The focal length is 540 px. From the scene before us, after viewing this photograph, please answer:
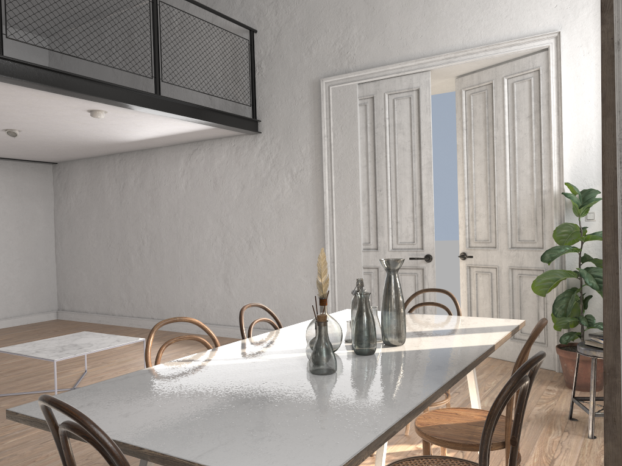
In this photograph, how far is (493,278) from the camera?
5242 millimetres

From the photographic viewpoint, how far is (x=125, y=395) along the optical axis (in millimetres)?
1763

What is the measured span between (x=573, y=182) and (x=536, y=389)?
69.3 inches

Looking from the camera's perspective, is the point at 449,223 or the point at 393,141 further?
the point at 449,223

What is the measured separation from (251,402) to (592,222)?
3.88 m

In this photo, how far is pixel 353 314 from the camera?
236 centimetres

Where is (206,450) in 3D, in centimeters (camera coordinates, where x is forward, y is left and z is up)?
(130, 25, -53)

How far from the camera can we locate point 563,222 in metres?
4.62

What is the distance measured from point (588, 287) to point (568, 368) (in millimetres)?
784

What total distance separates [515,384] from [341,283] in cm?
433

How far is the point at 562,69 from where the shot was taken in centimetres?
461

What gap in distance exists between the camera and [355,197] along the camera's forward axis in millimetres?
5710

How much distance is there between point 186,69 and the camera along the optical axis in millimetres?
6971

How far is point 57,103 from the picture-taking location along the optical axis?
4.69 m

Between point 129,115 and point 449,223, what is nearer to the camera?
point 129,115

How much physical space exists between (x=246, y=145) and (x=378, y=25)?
6.69 feet

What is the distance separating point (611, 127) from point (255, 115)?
5.14 meters

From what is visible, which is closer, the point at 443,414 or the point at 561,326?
the point at 443,414

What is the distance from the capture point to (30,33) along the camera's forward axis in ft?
27.3

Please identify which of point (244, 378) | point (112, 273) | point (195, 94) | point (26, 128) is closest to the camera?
point (244, 378)

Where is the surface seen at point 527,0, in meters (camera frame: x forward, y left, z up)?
(4.77, -1.90, 2.04)

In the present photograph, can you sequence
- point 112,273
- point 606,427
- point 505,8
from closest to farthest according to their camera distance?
point 606,427 < point 505,8 < point 112,273

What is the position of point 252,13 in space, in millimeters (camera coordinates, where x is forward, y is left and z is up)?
(6385, 692, 2582)
